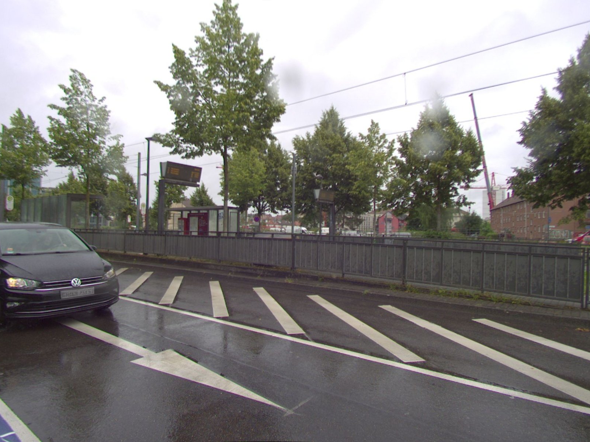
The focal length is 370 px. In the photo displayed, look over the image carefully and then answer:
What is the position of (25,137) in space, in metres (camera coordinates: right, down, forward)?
(-17.51, -5.31, 22.74)

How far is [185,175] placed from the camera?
46.0 ft

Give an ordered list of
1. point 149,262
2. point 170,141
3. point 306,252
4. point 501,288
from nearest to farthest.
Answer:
point 501,288, point 306,252, point 170,141, point 149,262

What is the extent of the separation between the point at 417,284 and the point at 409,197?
84.7 ft

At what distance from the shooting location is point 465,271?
708 centimetres

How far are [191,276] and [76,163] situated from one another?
1011 cm

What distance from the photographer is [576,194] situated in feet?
84.1

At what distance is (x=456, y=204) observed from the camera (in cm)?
3318

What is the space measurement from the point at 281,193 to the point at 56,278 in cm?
3488

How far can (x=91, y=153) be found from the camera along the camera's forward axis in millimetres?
18181

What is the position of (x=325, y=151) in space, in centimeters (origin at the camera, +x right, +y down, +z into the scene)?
(265, -612, 3337)

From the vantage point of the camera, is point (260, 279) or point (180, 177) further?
point (180, 177)

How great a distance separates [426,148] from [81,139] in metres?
23.5

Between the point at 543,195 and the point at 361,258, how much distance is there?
2512 cm

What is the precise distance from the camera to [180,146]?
12.4 m

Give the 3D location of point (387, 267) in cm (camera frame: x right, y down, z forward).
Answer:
(193, 96, 795)

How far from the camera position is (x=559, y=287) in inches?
247

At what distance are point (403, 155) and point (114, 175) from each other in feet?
73.2

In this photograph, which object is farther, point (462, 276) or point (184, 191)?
point (184, 191)

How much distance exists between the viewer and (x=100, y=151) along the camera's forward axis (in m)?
17.3

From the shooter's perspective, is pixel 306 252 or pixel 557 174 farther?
pixel 557 174

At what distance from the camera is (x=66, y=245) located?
686 cm

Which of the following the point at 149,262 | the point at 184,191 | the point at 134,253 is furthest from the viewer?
the point at 184,191
